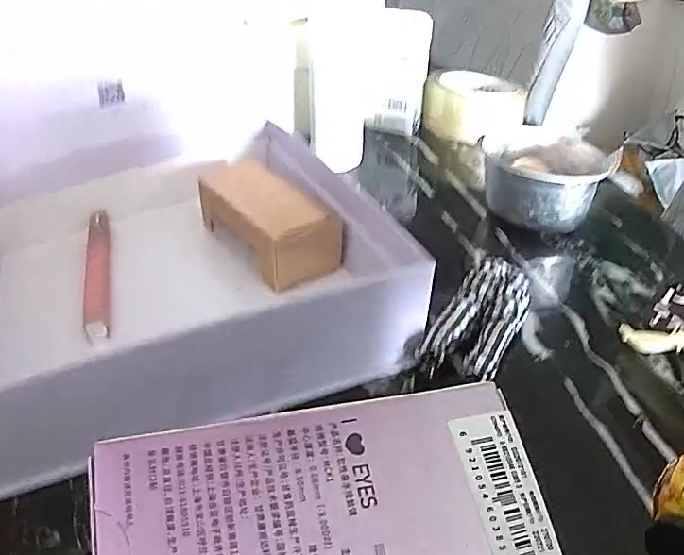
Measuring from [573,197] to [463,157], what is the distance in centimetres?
15.8

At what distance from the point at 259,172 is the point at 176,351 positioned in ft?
0.59

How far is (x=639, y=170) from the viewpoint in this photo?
5.900ft

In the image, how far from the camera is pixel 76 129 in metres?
0.37

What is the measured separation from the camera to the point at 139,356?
0.21m

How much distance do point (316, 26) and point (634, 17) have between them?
2000 millimetres

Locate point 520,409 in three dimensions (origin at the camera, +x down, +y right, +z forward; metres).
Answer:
(0.061, 0.086, 0.264)

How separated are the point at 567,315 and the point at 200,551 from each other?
11.15 inches

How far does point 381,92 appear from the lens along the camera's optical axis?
1.754 ft

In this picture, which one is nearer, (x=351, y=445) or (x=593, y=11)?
(x=351, y=445)

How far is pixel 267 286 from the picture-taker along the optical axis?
332 millimetres

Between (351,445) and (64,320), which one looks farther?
(64,320)

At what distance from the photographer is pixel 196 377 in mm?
230

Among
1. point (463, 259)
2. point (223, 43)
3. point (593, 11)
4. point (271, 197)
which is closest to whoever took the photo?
point (271, 197)

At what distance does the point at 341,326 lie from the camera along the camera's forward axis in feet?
0.83

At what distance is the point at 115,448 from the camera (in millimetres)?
109

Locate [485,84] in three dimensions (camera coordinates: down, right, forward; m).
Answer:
(-0.209, 0.149, 0.580)

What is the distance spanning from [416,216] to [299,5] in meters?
0.20

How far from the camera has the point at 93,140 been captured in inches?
14.58

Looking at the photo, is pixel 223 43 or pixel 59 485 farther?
pixel 223 43

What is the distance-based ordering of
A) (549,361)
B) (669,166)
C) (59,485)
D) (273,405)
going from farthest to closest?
(669,166) → (549,361) → (273,405) → (59,485)

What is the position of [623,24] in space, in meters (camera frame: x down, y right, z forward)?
(-1.003, 1.037, 1.860)

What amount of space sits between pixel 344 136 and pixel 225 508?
40.0 centimetres
